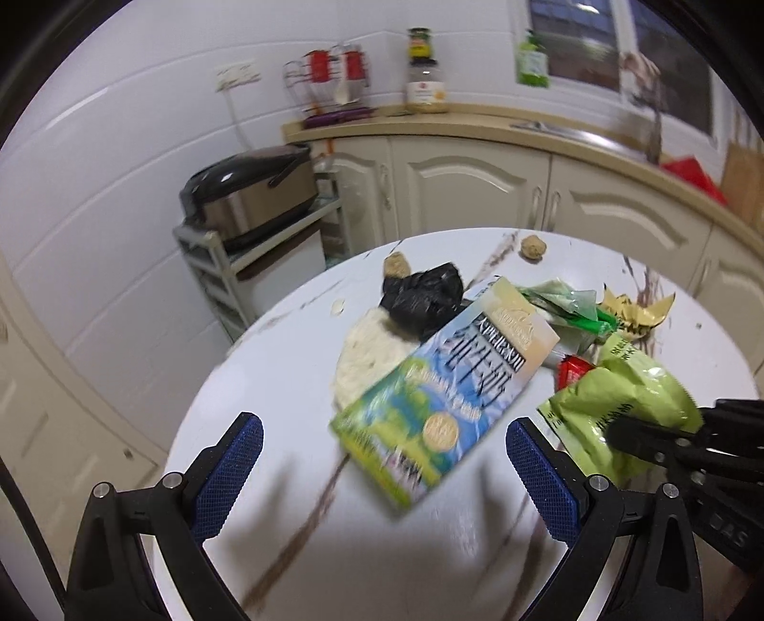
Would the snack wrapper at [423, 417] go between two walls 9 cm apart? Yes.
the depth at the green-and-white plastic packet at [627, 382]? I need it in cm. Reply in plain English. In camera coordinates, the green-and-white plastic packet at [627, 382] has a depth of 13.4 cm.
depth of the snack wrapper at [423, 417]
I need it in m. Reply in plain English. Relative to the camera, the snack wrapper at [423, 417] sits at a depth of 0.142 m.
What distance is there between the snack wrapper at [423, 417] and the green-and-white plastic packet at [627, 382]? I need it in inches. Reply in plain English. The straight-line distance between the snack wrapper at [423, 417] and the green-and-white plastic packet at [627, 382] is 4.6 in.
